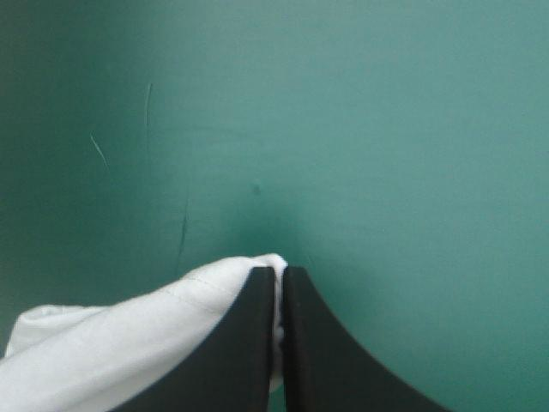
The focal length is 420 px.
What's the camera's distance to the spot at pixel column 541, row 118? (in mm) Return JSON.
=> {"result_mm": 201}
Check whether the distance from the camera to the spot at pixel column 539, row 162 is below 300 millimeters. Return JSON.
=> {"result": true}
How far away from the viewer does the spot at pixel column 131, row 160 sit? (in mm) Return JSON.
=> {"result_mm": 198}
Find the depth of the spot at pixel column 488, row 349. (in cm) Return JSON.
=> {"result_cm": 19.2}
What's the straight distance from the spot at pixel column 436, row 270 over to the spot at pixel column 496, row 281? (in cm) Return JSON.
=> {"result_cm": 2.7}
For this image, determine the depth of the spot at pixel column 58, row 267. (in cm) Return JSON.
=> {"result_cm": 19.4}
